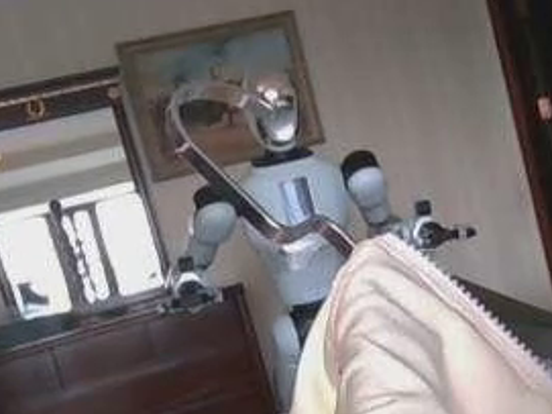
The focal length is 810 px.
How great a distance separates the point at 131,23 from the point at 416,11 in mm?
1315

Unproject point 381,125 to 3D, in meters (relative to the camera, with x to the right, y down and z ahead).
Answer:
(0.505, -0.377, 3.864)

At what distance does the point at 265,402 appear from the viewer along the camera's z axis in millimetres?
3202

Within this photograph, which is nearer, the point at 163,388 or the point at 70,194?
the point at 163,388

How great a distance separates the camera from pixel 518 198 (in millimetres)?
3936

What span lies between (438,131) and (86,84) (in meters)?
1.612

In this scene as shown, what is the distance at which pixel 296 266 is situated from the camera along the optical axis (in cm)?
211.5

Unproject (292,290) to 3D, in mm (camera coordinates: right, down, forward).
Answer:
(45, 226, 2154)

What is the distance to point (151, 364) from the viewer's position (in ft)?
10.283

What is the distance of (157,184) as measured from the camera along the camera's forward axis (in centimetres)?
363.3

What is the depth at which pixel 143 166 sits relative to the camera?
3.631 meters

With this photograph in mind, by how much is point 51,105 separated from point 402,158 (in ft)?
5.160

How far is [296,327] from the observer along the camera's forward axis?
2.152 meters

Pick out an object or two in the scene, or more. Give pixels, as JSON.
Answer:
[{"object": "fabric", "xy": [430, 372]}]

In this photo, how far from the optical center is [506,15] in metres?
3.883

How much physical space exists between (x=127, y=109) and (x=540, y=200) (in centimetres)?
197.6
